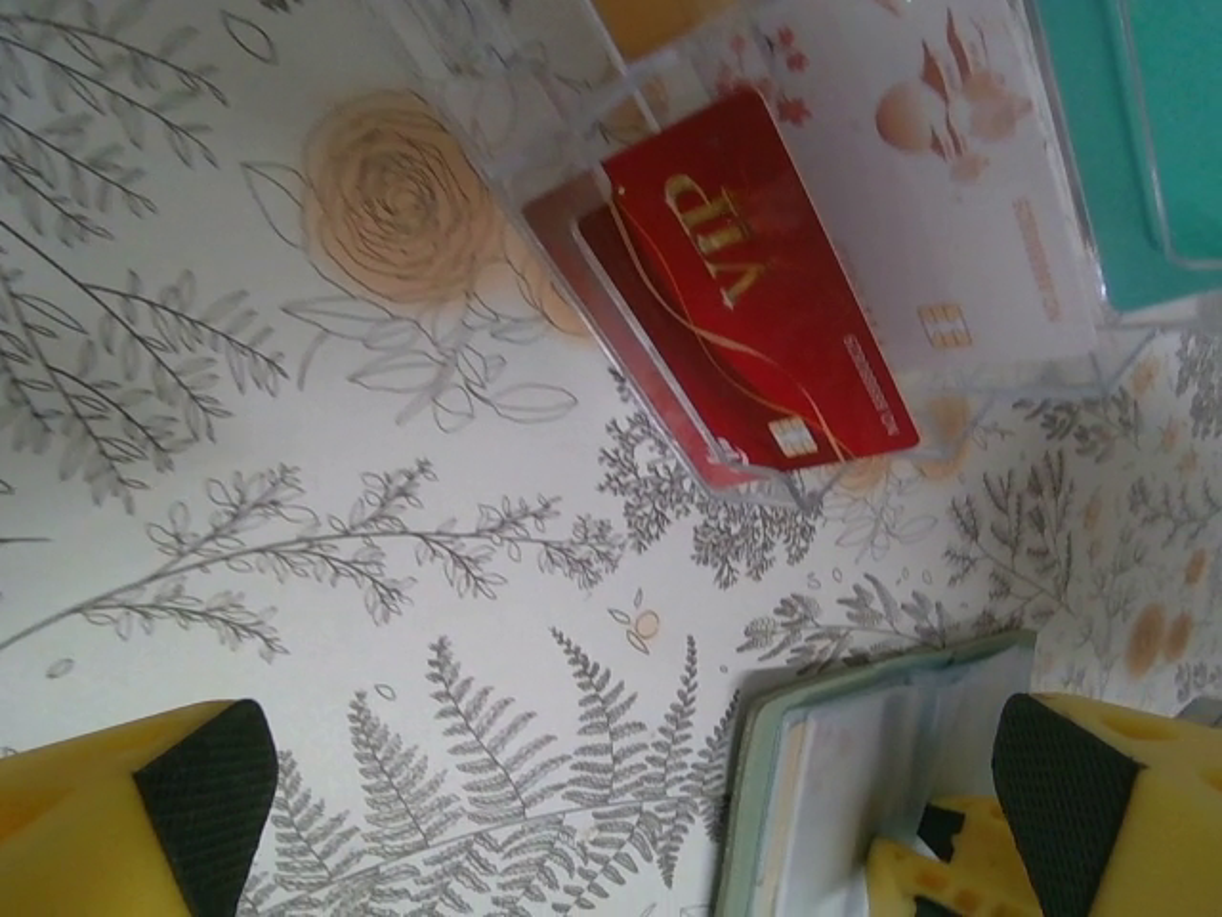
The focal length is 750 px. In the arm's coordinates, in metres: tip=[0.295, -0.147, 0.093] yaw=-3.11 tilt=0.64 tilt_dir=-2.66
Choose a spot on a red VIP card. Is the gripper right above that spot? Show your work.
Red VIP card: at (711, 243)
Going straight down, the gripper lands at: (422, 566)
Offset right in the image ≈ 0.049 m
Offset up in the image ≈ 0.064 m
Image right, in the arm's axes = (cos(yaw), sin(yaw)) = (cos(-3.11), sin(-3.11)) = (-1.000, -0.032)
Image up, in the arm's axes = (-sin(yaw), cos(yaw)) = (0.032, -1.000)
Move = offset right × image right + offset up × image up = 0.049 × (-1.000, -0.032) + 0.064 × (0.032, -1.000) = (-0.047, -0.066) m
New position = tip + move = (0.295, -0.147) + (-0.047, -0.066) = (0.248, -0.213) m
Distance to move = √((-0.047)² + (-0.066)²) = 0.081 m
Lined up (within 0.02 m)? 0.081 ≥ 0.02, so no
